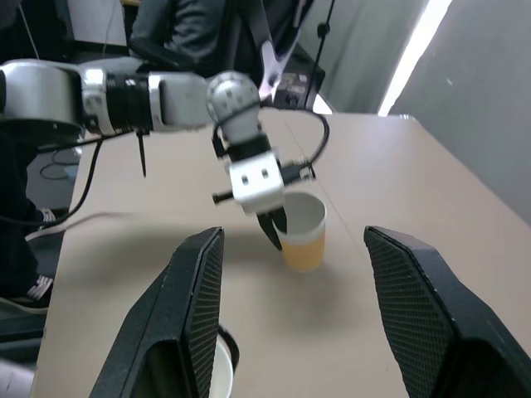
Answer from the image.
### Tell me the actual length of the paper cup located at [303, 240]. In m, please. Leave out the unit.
0.103

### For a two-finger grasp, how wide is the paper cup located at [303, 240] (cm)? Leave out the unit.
5.8

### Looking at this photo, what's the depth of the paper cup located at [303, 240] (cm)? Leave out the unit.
38.3

